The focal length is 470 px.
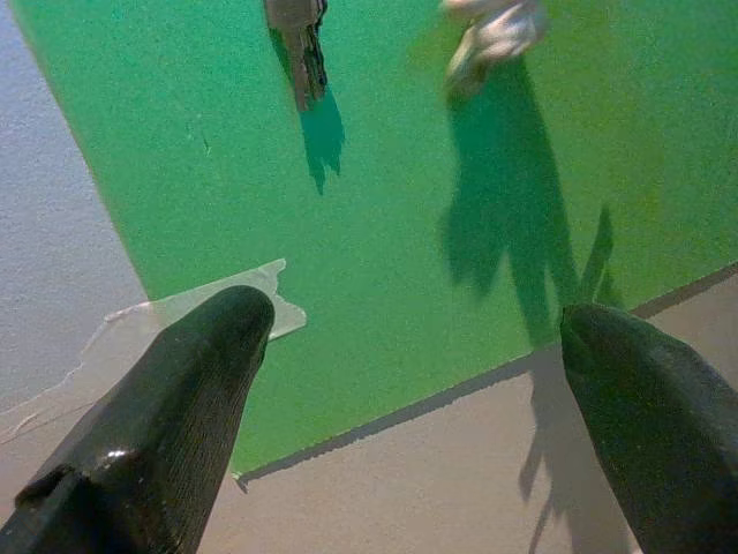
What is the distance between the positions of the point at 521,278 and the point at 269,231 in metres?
0.168

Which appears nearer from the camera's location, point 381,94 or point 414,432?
point 381,94

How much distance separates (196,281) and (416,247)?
117 mm

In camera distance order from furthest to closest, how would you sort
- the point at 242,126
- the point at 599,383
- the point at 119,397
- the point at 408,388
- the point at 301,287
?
the point at 408,388, the point at 301,287, the point at 242,126, the point at 599,383, the point at 119,397

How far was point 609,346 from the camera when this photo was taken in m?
0.083

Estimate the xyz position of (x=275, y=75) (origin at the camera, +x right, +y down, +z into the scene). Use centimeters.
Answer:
(-4.2, -8.5, 19.8)

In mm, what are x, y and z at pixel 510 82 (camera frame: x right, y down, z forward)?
(70, -99, 239)

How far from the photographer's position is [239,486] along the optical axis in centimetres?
29.5

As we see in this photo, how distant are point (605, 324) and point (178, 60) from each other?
18.1 centimetres

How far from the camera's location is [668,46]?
269 millimetres

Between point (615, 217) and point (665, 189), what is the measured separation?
44mm

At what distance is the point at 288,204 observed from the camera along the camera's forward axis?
0.740ft

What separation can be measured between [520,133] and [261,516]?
0.294 m

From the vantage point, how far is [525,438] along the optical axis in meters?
0.411

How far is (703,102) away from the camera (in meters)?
0.298

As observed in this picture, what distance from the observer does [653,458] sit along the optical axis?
7.1 cm

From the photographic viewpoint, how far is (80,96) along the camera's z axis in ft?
0.585

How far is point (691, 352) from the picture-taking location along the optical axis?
2.93 inches

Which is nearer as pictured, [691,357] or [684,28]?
[691,357]

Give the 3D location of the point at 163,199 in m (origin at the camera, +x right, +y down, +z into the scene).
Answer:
(-0.092, -0.034, 0.205)

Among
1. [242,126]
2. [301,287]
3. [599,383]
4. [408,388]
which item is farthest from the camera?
[408,388]

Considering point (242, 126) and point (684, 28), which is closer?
point (242, 126)

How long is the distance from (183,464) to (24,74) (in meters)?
0.177
